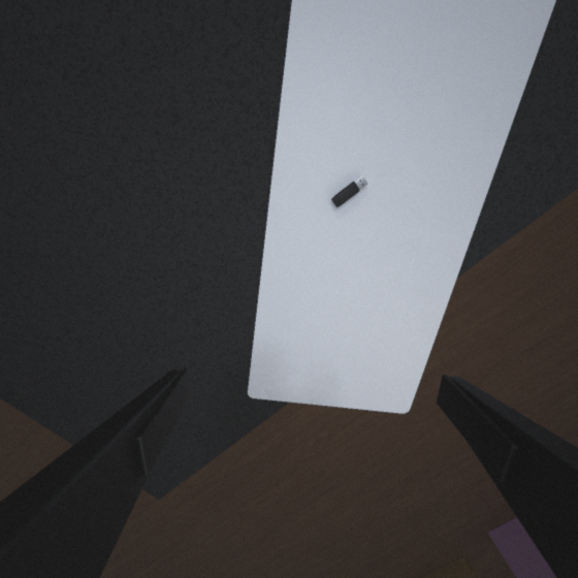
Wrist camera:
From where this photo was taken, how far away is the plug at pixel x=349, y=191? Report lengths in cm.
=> Maybe 28.9 cm.
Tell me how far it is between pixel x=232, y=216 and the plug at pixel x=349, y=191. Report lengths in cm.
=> My estimate is 14.4 cm.
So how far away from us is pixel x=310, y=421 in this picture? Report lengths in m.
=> Roughly 1.282 m from the viewpoint.
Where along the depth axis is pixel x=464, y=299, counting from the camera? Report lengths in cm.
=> Depth: 109.4 cm.
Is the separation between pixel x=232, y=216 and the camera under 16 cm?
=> no
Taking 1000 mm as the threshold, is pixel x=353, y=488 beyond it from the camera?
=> yes
